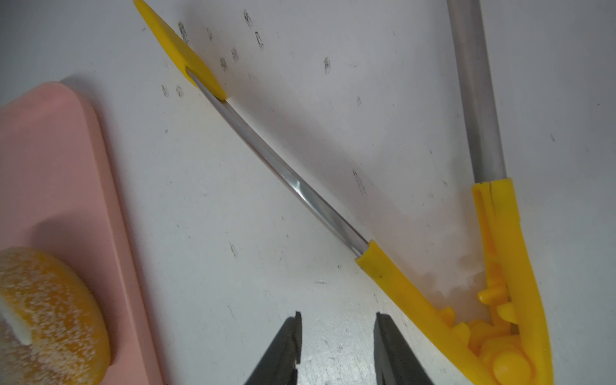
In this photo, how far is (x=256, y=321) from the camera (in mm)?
147

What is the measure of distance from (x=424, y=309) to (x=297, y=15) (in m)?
0.186

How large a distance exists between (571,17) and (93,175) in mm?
331

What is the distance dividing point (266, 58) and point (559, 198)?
19.7cm

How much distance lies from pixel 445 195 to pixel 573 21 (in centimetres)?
11.5

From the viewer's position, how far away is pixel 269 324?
0.477 feet

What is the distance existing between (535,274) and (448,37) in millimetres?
139

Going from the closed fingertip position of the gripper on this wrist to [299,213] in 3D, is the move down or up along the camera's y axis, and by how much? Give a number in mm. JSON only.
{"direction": "up", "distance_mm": 42}

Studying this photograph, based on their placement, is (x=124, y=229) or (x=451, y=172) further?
(x=124, y=229)

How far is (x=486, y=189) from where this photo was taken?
0.106m

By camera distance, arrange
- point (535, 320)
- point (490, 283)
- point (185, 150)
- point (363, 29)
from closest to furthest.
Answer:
1. point (535, 320)
2. point (490, 283)
3. point (363, 29)
4. point (185, 150)

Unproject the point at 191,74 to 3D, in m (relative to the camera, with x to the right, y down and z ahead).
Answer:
(-0.073, -0.067, 0.123)

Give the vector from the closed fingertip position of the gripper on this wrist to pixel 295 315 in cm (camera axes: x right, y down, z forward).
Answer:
(-2.1, 2.0, 4.7)

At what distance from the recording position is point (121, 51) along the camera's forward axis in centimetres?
17.2

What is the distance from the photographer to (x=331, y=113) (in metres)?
0.143

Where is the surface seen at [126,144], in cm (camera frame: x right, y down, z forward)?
(-15.2, -4.0, 16.9)

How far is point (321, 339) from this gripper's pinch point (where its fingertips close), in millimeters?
56

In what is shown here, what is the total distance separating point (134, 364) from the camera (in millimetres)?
159

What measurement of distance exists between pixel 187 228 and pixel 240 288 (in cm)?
5.7

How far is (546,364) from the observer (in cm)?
9.4

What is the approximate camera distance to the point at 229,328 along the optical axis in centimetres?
15.0

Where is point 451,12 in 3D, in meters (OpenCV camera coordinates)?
(0.076, -0.101, 0.124)

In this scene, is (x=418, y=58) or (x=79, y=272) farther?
(x=79, y=272)

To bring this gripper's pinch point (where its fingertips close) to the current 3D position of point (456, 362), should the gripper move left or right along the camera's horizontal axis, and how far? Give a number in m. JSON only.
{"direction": "right", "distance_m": 0.059}

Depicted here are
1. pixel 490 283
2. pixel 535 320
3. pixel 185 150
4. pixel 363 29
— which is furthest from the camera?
pixel 185 150

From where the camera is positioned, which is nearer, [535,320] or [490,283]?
[535,320]

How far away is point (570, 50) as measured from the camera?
0.122 meters
